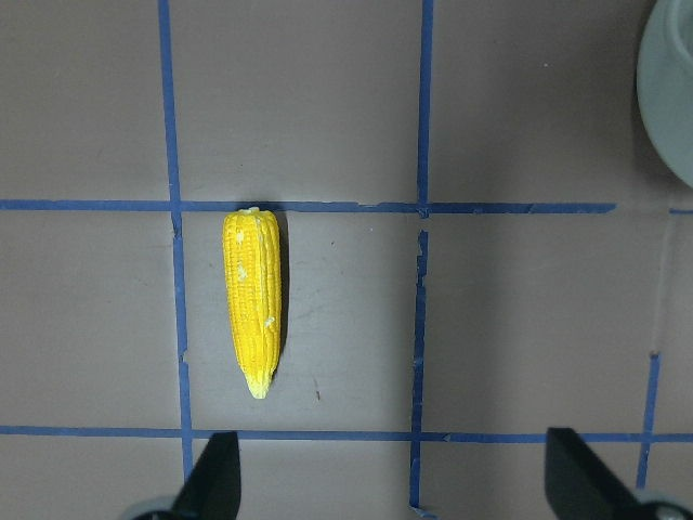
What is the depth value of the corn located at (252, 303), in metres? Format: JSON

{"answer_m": 0.395}

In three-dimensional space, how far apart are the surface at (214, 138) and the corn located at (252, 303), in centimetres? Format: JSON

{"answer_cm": 13.7}

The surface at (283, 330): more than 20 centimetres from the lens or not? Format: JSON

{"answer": true}

